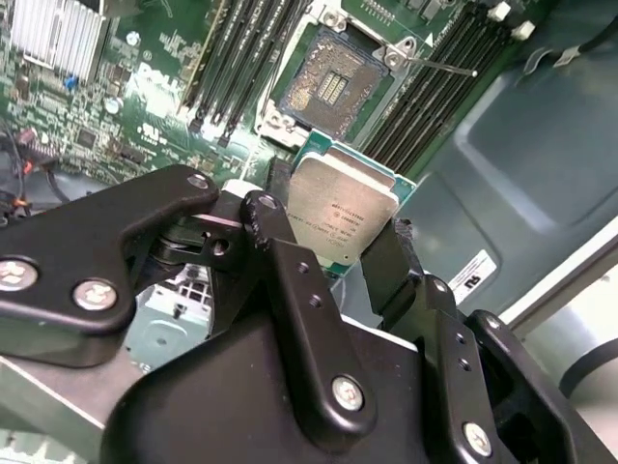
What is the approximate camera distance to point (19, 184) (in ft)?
0.870

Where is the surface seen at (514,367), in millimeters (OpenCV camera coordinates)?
(54, 36, 99)

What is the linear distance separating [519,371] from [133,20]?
25.9 centimetres

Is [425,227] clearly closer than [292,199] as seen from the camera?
No

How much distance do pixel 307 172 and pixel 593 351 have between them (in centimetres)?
30.3

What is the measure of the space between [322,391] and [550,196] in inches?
6.76

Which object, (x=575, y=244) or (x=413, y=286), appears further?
(x=575, y=244)

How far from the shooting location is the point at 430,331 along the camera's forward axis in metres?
0.097

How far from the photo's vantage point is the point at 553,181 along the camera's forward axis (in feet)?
0.603

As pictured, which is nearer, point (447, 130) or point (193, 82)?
point (193, 82)

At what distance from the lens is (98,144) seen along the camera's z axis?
0.873ft

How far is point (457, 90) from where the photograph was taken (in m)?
0.254

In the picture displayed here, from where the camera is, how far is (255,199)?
0.365 feet

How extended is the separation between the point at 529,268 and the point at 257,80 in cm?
18.9

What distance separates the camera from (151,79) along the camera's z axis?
0.801 feet

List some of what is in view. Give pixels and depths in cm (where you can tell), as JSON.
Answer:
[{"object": "cpu", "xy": [344, 213], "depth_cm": 14.7}, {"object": "thin locking lever", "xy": [439, 67]}]

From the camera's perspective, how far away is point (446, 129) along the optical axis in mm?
269

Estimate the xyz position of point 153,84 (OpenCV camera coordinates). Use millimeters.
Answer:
(-100, -94, 246)
